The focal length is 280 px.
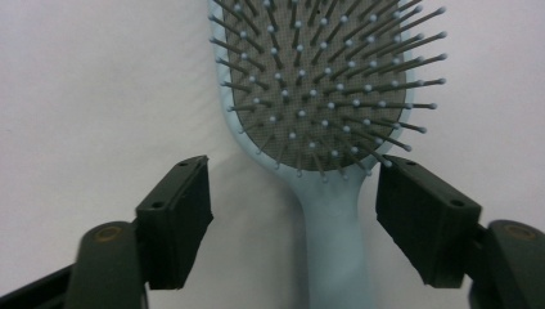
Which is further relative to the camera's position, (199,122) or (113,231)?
(199,122)

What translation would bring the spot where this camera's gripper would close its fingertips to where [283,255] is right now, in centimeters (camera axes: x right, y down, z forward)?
(-0.5, 3.9, 1.5)

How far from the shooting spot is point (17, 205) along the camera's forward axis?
0.125m

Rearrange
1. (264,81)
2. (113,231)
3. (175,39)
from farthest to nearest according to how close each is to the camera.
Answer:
(175,39)
(264,81)
(113,231)

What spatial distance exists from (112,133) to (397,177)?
0.117 m

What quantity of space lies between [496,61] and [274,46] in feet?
0.348

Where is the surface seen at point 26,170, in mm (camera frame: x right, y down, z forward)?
(-111, 7, 124)

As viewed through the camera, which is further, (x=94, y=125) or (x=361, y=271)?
(x=94, y=125)

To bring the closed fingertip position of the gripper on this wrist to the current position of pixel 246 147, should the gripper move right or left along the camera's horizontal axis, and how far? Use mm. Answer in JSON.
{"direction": "left", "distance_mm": 18}

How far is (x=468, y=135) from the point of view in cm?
12.5

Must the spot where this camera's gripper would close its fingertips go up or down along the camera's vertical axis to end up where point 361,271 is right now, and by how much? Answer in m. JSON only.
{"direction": "down", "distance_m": 0.031}

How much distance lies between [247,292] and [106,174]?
0.084 meters

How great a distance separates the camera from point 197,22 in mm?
120

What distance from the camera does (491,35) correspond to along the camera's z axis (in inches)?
4.80

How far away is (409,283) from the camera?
0.129 meters

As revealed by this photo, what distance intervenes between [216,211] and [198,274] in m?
0.031

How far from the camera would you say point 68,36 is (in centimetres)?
12.1

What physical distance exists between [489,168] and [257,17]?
0.396 feet

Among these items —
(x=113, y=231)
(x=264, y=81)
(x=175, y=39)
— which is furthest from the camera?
(x=175, y=39)

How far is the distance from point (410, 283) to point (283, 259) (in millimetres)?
61

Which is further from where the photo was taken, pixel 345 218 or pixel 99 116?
pixel 99 116

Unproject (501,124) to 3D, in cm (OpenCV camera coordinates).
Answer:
(10.3, -1.4, 12.5)

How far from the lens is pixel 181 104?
0.123 meters

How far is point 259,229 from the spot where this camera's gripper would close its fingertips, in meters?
0.034

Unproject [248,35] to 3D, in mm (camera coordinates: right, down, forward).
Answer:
(-7, -37, 86)

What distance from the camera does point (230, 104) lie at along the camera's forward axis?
0.290ft

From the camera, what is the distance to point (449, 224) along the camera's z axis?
0.212 feet
